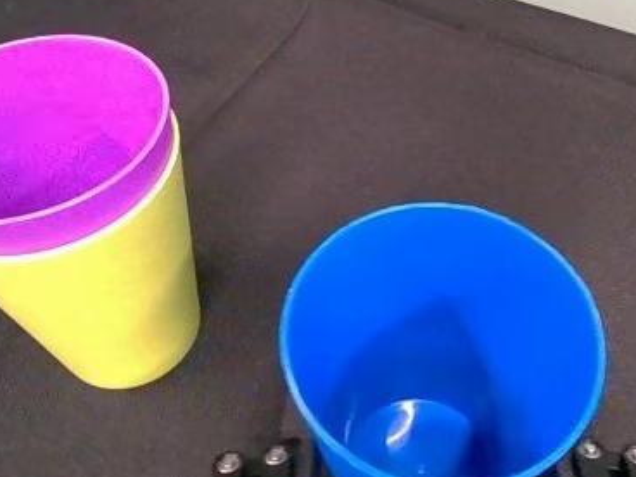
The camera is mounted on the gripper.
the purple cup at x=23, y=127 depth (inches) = 7.5
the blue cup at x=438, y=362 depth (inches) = 7.3
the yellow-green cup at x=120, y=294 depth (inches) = 6.9
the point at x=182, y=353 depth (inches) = 8.7
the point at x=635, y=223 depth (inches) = 9.7
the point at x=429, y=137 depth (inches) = 11.1
